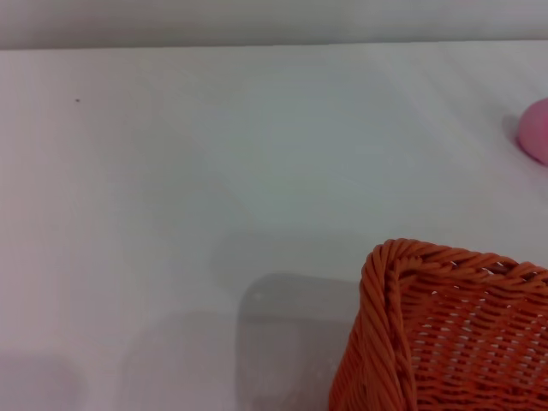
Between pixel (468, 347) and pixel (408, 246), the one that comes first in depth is pixel (408, 246).
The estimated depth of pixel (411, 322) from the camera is 29.4 cm.
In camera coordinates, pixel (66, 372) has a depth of 28.1 cm.
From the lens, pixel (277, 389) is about 30.1 cm away.
